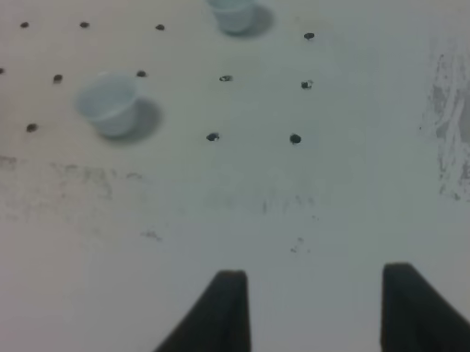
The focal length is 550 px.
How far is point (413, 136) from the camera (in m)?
0.463
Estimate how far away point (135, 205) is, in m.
0.444
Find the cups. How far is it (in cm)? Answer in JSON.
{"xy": [111, 103], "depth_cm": 48.4}
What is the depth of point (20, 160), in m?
0.487
